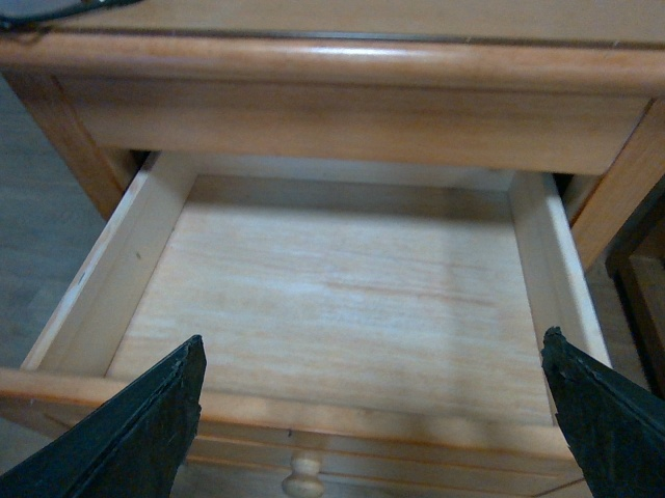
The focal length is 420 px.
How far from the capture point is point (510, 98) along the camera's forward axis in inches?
9.59

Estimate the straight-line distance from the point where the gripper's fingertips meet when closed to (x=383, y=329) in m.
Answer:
0.25

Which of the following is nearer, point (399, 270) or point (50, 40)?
point (50, 40)

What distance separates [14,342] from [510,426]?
0.80m

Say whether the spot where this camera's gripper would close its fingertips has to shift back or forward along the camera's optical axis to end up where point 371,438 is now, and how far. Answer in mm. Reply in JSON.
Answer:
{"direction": "forward", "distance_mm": 91}

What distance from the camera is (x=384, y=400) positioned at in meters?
0.31

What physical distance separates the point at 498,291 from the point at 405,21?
0.23 metres

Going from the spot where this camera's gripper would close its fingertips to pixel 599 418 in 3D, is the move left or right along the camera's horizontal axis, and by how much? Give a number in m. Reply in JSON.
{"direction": "right", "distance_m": 0.044}

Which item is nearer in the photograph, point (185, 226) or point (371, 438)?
point (371, 438)

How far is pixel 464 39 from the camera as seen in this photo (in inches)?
8.85

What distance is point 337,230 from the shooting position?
40.6cm

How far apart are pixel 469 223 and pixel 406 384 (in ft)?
0.58

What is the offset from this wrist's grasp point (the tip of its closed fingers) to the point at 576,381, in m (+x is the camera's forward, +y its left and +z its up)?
(-0.015, -0.043, -0.004)

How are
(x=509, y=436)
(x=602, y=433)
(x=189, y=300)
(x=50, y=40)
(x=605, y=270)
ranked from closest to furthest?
(x=602, y=433) → (x=509, y=436) → (x=50, y=40) → (x=189, y=300) → (x=605, y=270)

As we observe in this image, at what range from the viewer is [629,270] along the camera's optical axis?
2.244ft

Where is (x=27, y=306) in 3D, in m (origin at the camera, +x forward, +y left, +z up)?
(0.733, 0.547, -0.095)

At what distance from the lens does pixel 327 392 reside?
1.020 feet

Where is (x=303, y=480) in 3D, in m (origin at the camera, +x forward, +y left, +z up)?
(0.244, 0.017, -0.135)

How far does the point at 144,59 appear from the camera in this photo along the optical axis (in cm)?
24.1

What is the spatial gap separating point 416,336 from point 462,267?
0.08 m

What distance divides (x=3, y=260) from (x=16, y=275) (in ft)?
0.18

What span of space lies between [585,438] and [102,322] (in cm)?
32.0

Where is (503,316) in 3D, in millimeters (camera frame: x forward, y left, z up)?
(343, -142, -53)

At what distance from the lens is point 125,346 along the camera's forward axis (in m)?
0.34

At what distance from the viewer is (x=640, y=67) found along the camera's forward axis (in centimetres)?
21.7

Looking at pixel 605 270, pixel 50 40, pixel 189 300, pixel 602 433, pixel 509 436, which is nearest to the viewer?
pixel 602 433

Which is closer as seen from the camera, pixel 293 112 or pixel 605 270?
pixel 293 112
